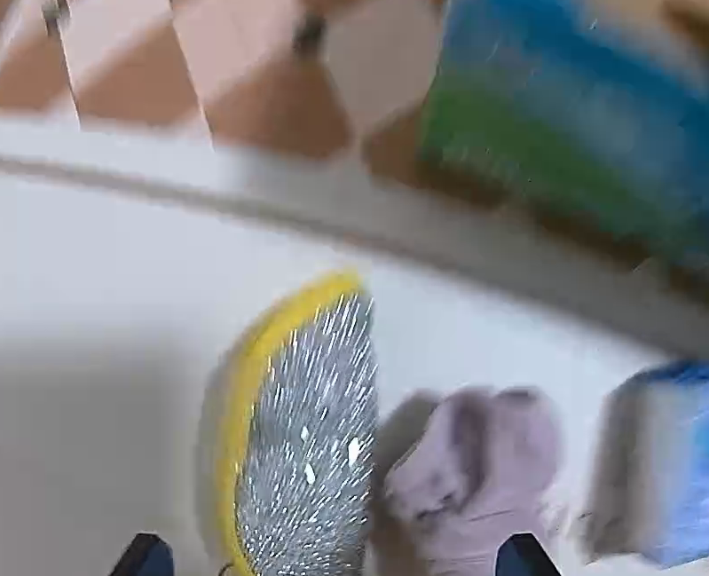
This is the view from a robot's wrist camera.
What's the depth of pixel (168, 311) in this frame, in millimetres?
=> 187mm.
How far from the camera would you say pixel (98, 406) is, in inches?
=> 7.2in.
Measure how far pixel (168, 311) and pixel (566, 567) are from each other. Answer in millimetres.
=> 178mm.
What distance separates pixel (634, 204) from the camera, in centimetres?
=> 14.6cm.
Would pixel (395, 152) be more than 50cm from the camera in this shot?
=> Nope.
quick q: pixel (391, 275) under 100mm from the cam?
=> Nope.
